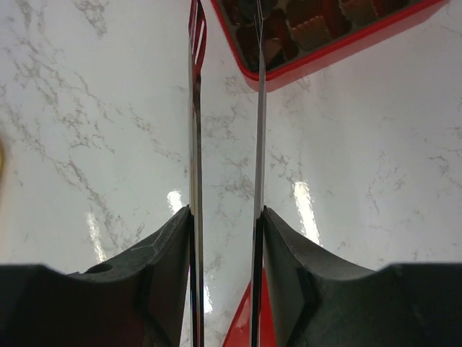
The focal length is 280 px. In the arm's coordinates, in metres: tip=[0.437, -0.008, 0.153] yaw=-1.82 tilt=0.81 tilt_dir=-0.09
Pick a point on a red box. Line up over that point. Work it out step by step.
Red box: pixel (411, 16)
Going straight down, the gripper lands at: (250, 184)
Gap right in the picture ≈ 0.125 m
Gap up in the picture ≈ 0.132 m
Picture right, in the arm's axes = (cos(yaw), sin(yaw)) = (cos(-1.82), sin(-1.82)) = (-0.247, -0.969)
Picture up, in the arm's axes = (-sin(yaw), cos(yaw)) = (0.969, -0.247)
Move = gap right × picture right + gap up × picture up = 0.125 × (-0.247, -0.969) + 0.132 × (0.969, -0.247) = (0.097, -0.154) m
Target = tip + move = (0.437, -0.008) + (0.097, -0.154) = (0.534, -0.162) m
Distance to move = √(0.097² + (-0.154)²) = 0.182 m
Lined up before the move (within 0.02 m)? 0.182 ≥ 0.02, so no
